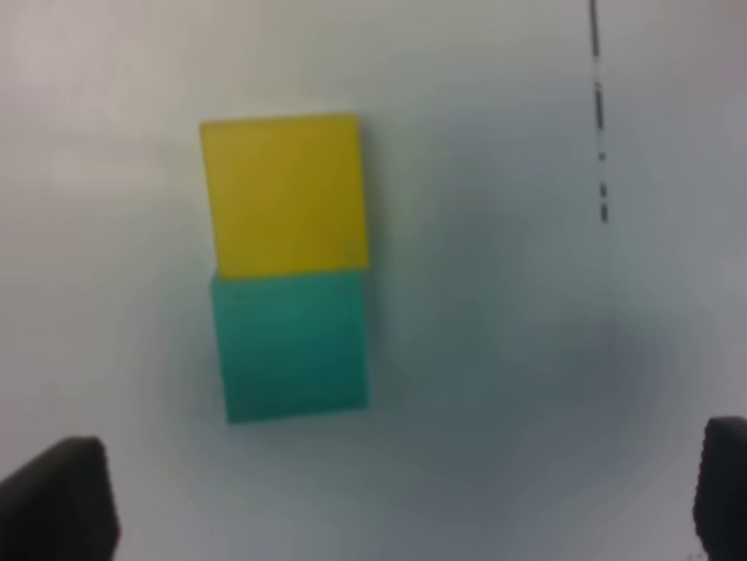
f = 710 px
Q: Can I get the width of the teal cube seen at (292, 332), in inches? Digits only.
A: 1.6
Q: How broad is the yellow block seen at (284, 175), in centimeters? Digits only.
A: 4.1
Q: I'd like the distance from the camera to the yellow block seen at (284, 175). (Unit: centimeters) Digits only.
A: 18.9
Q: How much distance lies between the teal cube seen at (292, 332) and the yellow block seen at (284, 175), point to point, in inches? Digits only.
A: 1.7
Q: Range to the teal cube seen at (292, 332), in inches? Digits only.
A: 7.9
